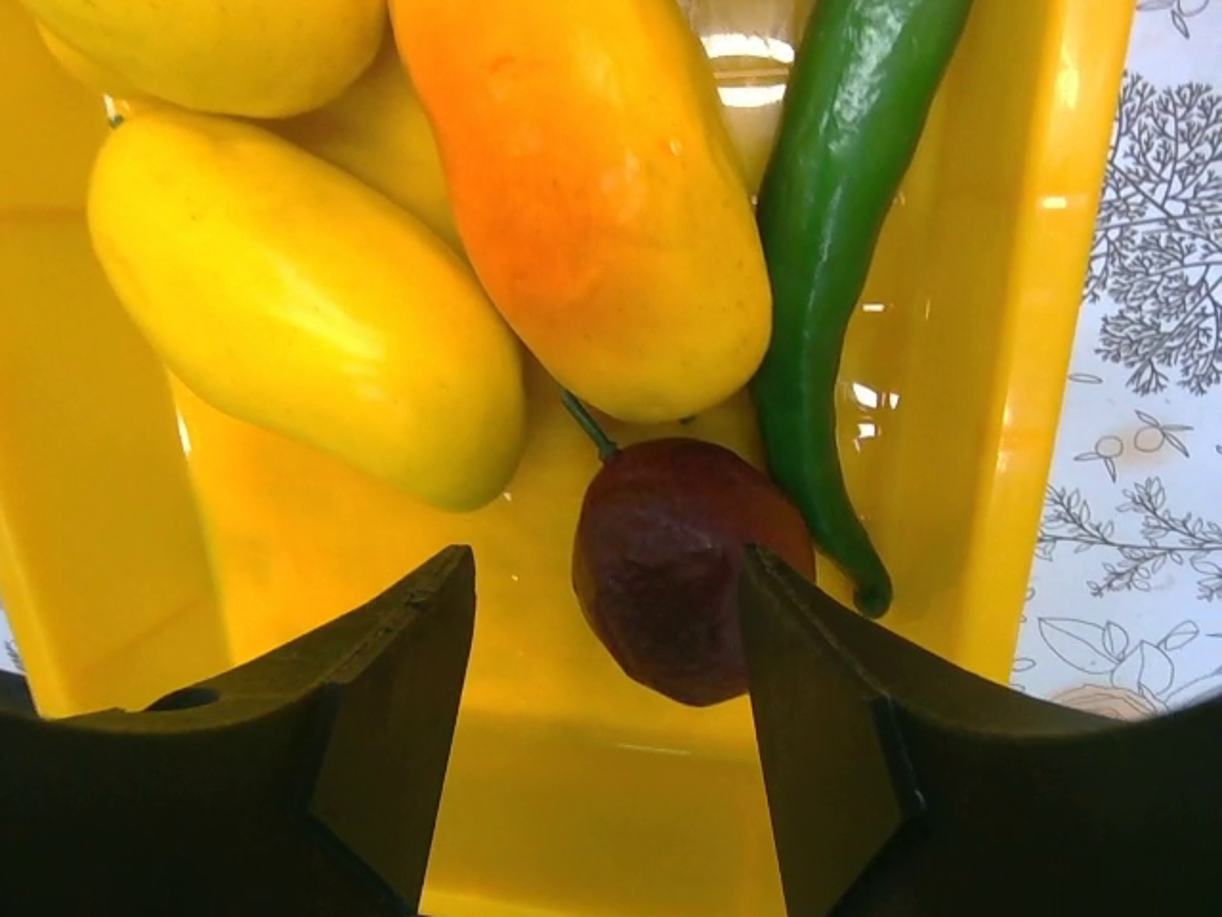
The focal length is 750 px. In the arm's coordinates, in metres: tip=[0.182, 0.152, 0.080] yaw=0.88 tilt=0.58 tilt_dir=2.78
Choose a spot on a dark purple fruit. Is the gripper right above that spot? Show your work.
Dark purple fruit: at (673, 507)
Where the gripper would land: (623, 525)
Gap right in the image ≈ 0.011 m
Gap up in the image ≈ 0.004 m
Image right, in the arm's axes = (cos(yaw), sin(yaw)) = (cos(0.88), sin(0.88)) = (0.637, 0.771)
Image up, in the arm's axes = (-sin(yaw), cos(yaw)) = (-0.771, 0.637)
Move = gap right · image right + gap up · image up = 0.011 · (0.637, 0.771) + 0.004 · (-0.771, 0.637) = (0.004, 0.011) m
Goal = tip + move = (0.182, 0.152) + (0.004, 0.011) = (0.186, 0.163) m
Length of the move = √(0.004² + 0.011²) = 0.012 m
Lined up (within 0.02 m)? 0.012 < 0.02, so yes
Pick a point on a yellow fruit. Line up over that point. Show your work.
Yellow fruit: at (287, 291)
Where the gripper would land: (623, 525)
Gap right in the image ≈ -0.071 m
Gap up in the image ≈ 0.050 m
Image right, in the arm's axes = (cos(yaw), sin(yaw)) = (cos(0.88), sin(0.88)) = (0.637, 0.771)
Image up, in the arm's axes = (-sin(yaw), cos(yaw)) = (-0.771, 0.637)
Move = gap right · image right + gap up · image up = -0.071 · (0.637, 0.771) + 0.050 · (-0.771, 0.637) = (-0.084, -0.023) m
Goal = tip + move = (0.182, 0.152) + (-0.084, -0.023) = (0.098, 0.129) m
Length of the move = √((-0.084)² + (-0.023)²) = 0.087 m
Already lined up (within 0.02 m)? 0.087 ≥ 0.02, so no
